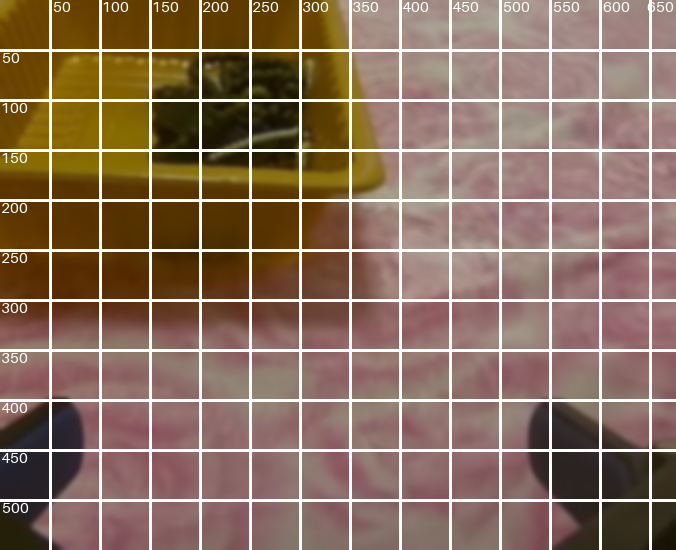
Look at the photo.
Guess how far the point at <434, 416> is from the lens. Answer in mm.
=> 259
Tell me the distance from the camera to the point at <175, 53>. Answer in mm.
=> 469
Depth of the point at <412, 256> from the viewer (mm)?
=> 330
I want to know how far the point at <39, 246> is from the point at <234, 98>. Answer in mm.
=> 131
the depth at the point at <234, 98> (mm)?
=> 364
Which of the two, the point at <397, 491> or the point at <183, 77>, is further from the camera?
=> point at <183, 77>
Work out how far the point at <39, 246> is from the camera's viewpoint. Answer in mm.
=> 301
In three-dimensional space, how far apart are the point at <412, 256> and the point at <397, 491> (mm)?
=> 126
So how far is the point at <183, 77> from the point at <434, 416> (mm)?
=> 303
